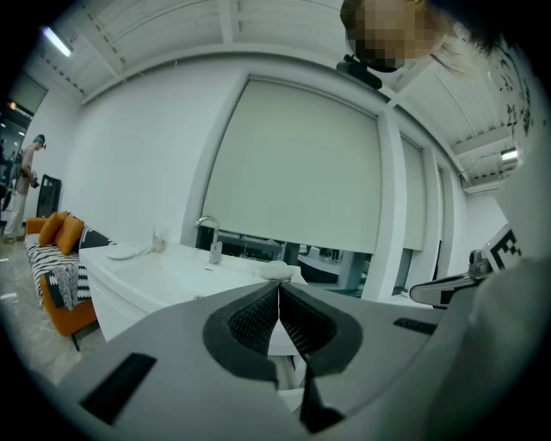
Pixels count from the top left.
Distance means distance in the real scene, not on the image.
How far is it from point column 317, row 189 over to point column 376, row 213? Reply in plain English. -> That's roughly 652mm.
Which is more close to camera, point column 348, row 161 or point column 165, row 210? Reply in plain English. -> Point column 165, row 210, I think.
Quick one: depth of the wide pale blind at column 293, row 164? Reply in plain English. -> About 971mm.
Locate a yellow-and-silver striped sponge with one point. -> I'd need a view that shows the yellow-and-silver striped sponge, and this one doesn't.
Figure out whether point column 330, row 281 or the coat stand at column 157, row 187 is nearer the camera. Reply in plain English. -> This photo doesn't show any coat stand.
